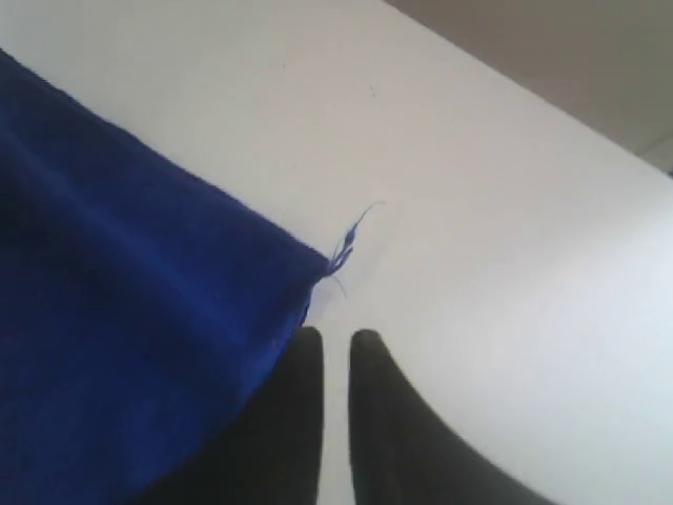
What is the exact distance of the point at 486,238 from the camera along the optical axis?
0.326 meters

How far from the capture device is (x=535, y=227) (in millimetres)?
341

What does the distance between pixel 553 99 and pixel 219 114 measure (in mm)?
284

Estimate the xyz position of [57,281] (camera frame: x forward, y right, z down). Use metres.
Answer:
(0.233, -0.124, 0.023)

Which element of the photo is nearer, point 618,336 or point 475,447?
point 475,447

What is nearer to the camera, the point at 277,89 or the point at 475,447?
the point at 475,447

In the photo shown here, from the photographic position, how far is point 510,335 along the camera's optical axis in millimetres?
300

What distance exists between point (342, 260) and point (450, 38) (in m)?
0.225

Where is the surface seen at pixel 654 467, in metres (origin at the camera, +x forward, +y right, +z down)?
(0.290, 0.178, 0.132)

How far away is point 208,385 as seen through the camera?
232mm

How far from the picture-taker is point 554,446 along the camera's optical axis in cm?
27.9

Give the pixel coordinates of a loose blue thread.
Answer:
[352,237]

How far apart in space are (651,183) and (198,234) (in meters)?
0.335

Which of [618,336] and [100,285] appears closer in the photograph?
[100,285]

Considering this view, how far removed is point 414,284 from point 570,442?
0.384 ft

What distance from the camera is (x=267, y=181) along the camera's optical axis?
298 millimetres

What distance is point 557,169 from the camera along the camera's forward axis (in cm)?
37.1

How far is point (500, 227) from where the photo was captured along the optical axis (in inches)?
13.08
